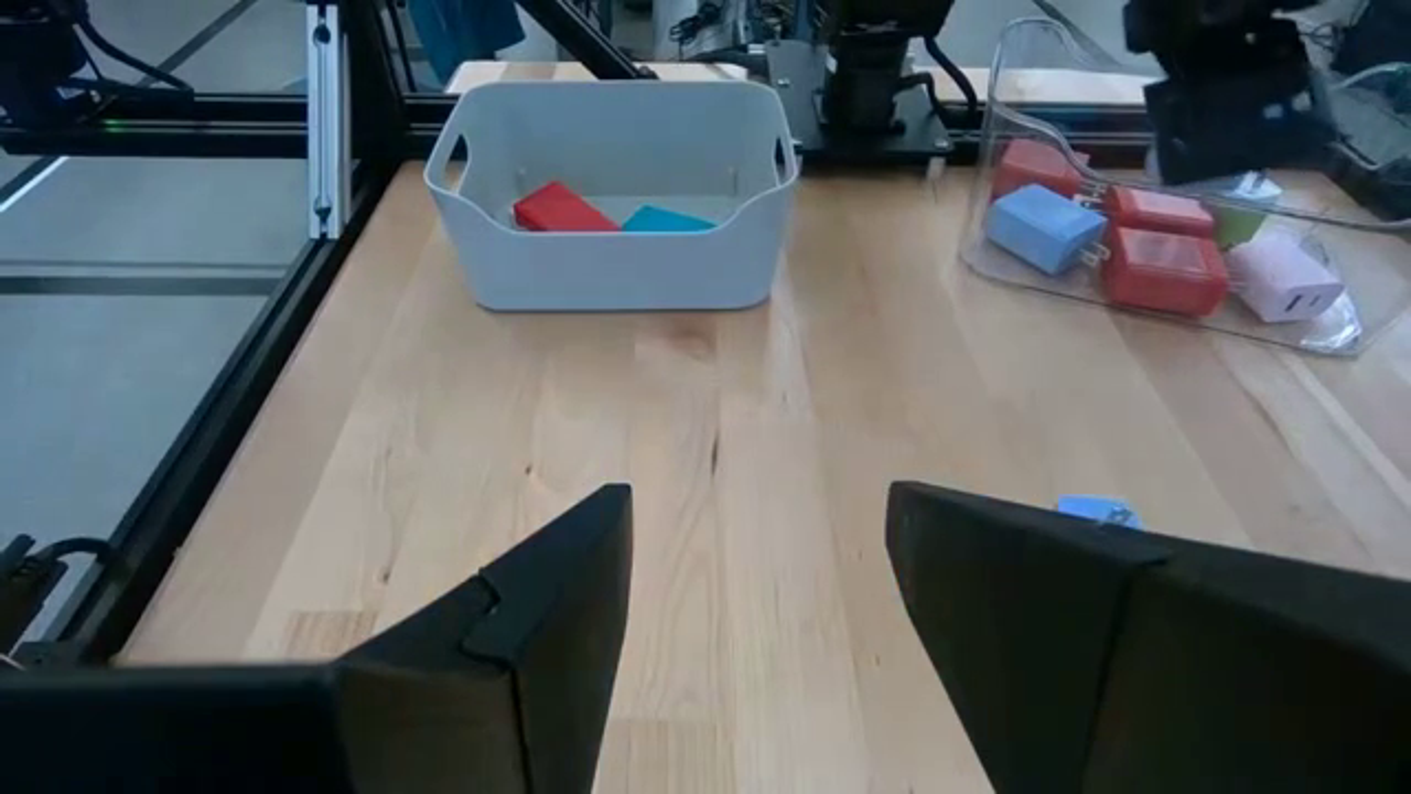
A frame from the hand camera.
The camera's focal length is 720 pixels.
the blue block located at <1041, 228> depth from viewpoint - 17 inches
